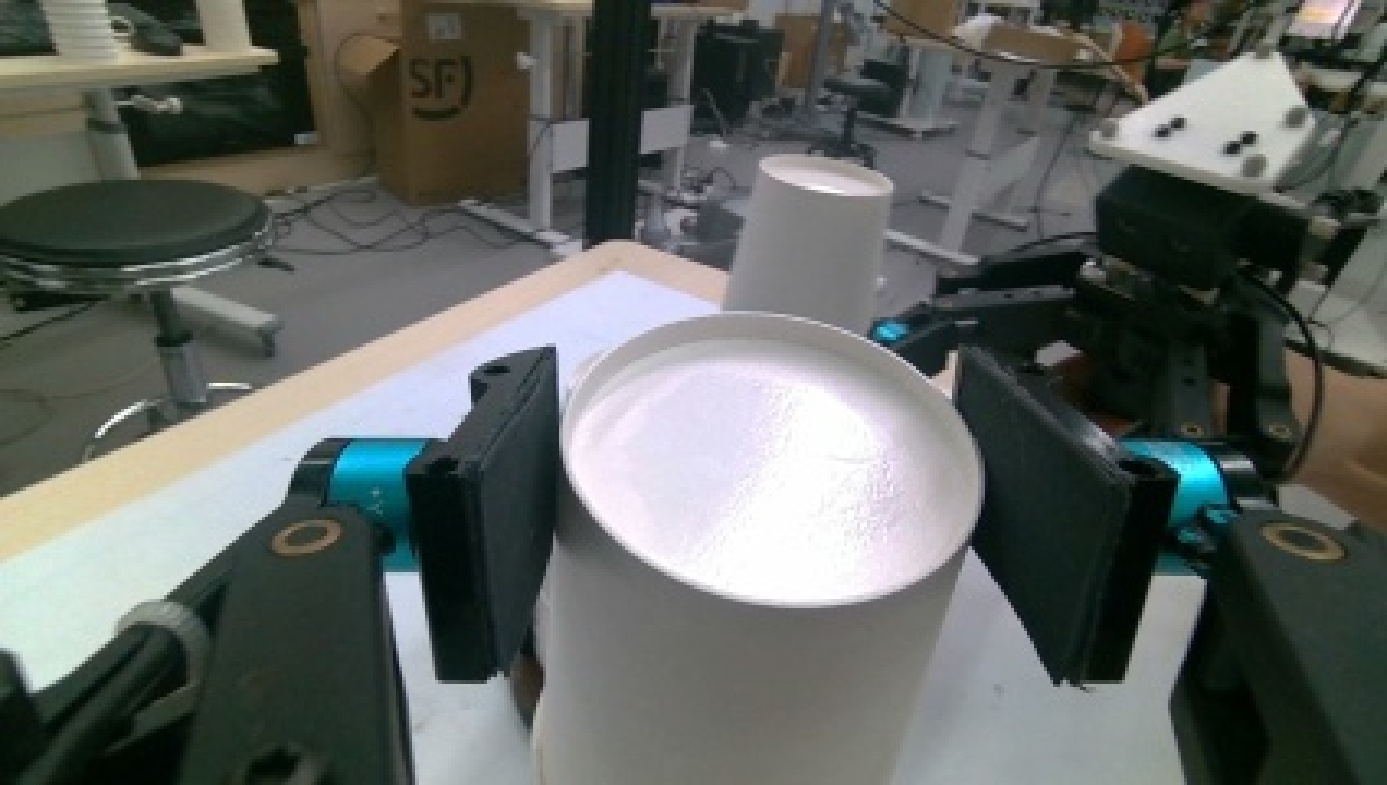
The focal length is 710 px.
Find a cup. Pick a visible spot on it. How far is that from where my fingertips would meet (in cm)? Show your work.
Where the fingertips would meet: pixel (754, 439), depth ≈ 11.4 cm
Cup: pixel (806, 260), depth ≈ 27.4 cm
Ahead = object depth − fingertip depth = 27.4 − 11.4 = 16.0 cm
Right of the fingertips ≈ 3.4 cm
Down from the fingertips ≈ -5.8 cm
Distance = √(ahead² + right² + down²) = √(16.0² + 3.4² + (-5.8)²) = 17.4 cm
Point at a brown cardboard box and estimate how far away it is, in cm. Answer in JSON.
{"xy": [436, 73], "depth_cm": 235.3}
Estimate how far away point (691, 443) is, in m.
0.096
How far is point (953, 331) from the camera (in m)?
0.262
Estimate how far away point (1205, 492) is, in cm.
7.7
